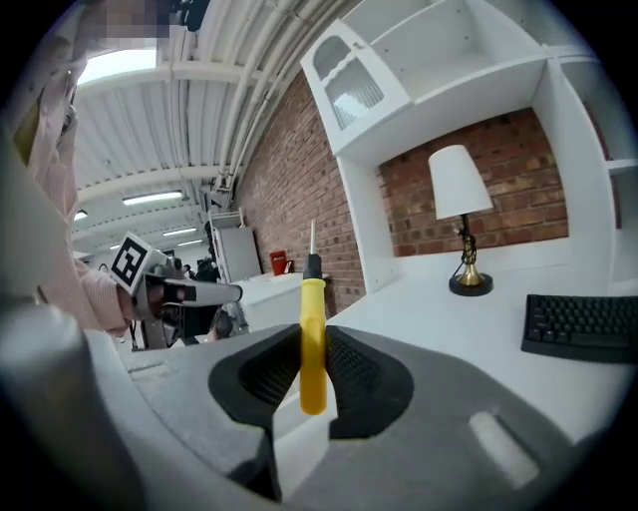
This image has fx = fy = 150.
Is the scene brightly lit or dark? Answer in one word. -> Bright
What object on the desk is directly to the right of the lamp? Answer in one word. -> Keyboard
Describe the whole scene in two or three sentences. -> A gripper holds a yellow screwdriver with its shaft pointing up, in front of a white desk with shelves and a cabinet above it. A lamp with a white shade and a black keyboard sit on the desk, with a brick wall behind. To the left is a large room with a white ceiling, pipes and strip lights, and another gripper device with a square black-and-white marker on it.
Who is nearer to the camera, the surface at <185, 230> or the surface at <437, 148>? Format: JSON -> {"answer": "surface at <437, 148>"}
